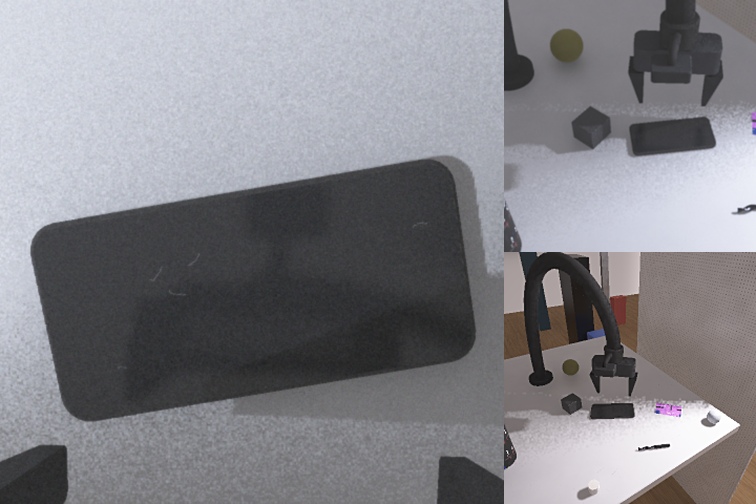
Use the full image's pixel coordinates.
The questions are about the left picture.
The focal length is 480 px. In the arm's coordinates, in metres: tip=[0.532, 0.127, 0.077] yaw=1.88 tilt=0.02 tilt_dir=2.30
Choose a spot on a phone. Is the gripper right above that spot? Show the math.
Phone: at (255, 290)
Going straight down, the gripper lands at: (260, 412)
Error right in the picture ≈ -0.002 m
Error up in the picture ≈ 0.046 m
Picture right, in the arm's axes = (cos(yaw), sin(yaw)) = (cos(1.88), sin(1.88)) = (-0.304, 0.953)
Picture up, in the arm's axes = (-sin(yaw), cos(yaw)) = (-0.953, -0.304)
Move = error right × picture right + error up × picture up = -0.002 × (-0.304, 0.953) + 0.046 × (-0.953, -0.304) = (-0.043, -0.016) m
New position = tip + move = (0.532, 0.127) + (-0.043, -0.016) = (0.489, 0.111) m
Distance to move = √((-0.043)² + (-0.016)²) = 0.046 m
Lined up (within 0.02 m)? 0.046 ≥ 0.02, so no
